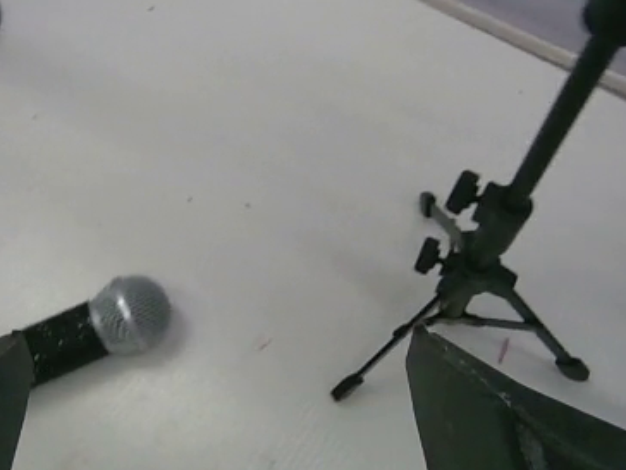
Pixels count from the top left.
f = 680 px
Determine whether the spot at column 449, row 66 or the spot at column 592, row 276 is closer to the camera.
spot at column 592, row 276
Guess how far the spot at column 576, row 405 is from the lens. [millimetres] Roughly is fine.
440
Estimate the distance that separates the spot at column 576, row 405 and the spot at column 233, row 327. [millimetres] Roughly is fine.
227
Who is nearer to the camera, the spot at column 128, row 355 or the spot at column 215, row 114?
spot at column 128, row 355
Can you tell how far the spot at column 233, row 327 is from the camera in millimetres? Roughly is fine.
460
